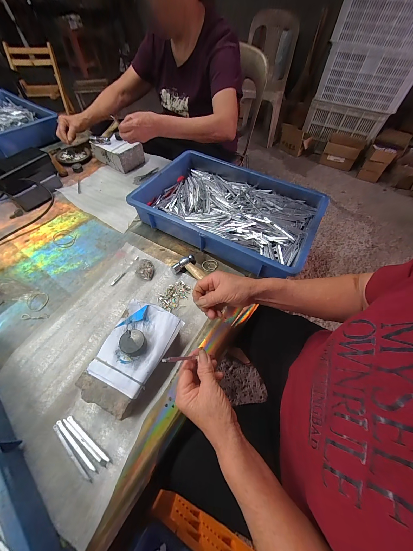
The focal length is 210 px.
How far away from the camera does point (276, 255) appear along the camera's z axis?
0.461 m

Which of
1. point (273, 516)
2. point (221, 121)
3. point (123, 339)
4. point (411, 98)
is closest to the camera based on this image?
point (273, 516)

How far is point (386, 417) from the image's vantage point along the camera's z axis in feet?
0.594

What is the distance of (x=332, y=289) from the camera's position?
333mm

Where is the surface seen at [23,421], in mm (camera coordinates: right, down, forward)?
(-266, 212, 298)

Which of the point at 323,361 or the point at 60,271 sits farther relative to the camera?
the point at 60,271

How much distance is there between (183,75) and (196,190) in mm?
436

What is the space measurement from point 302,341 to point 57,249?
612 mm

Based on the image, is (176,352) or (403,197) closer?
(176,352)

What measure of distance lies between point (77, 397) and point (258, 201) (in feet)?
1.836

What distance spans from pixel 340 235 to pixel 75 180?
1.325m

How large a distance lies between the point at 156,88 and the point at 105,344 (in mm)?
906

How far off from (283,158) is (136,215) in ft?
5.094

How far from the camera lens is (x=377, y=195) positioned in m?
1.363

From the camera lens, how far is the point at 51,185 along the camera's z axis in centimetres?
56.3

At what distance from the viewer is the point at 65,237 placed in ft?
1.686

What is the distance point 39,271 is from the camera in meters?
0.453

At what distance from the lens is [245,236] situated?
1.567 ft

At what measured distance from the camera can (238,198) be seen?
0.548 metres

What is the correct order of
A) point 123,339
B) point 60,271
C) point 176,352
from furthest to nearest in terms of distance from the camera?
1. point 60,271
2. point 176,352
3. point 123,339

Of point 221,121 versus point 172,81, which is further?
point 172,81

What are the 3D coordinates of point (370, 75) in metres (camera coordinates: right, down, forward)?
(0.940, -1.143, 1.176)

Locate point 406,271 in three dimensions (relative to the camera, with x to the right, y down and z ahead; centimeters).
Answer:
(23.1, -0.5, 23.7)
